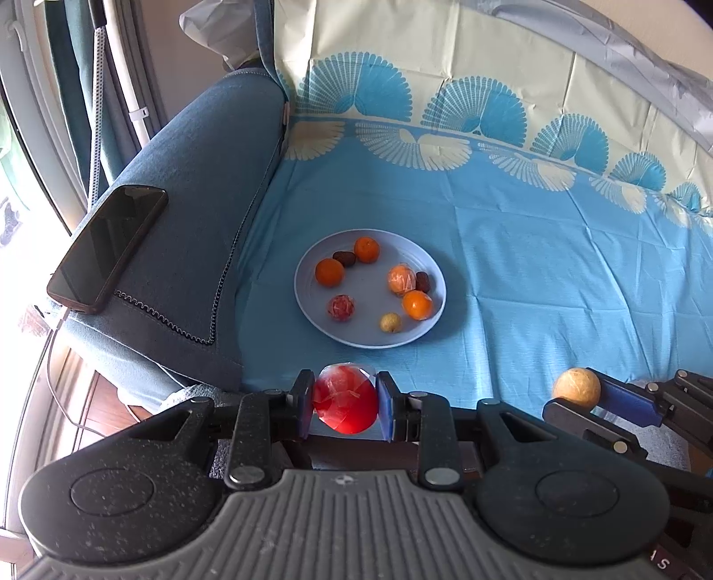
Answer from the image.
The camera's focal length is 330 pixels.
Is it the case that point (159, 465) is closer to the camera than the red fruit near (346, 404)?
yes
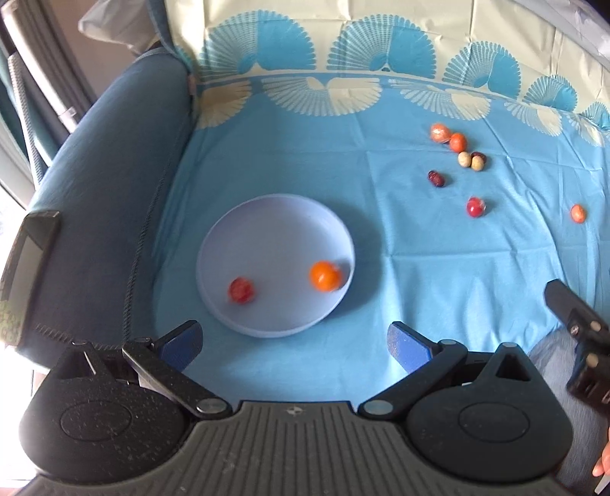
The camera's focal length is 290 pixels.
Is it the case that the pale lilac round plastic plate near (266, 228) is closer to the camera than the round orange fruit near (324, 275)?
no
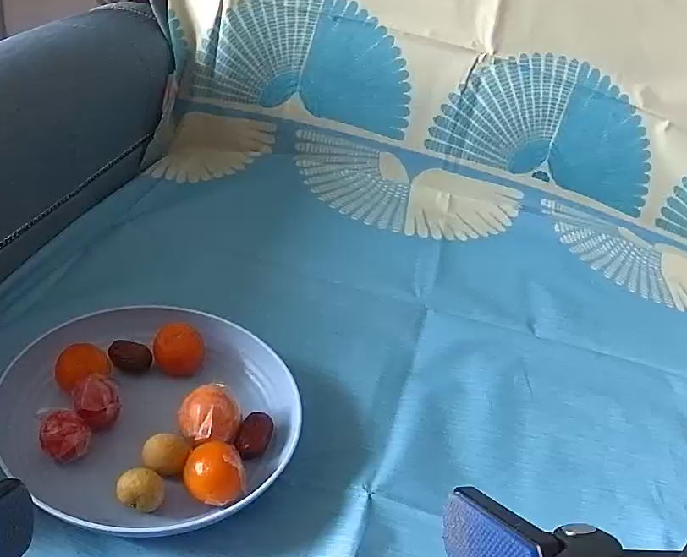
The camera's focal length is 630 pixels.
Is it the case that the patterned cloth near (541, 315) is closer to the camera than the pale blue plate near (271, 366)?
no
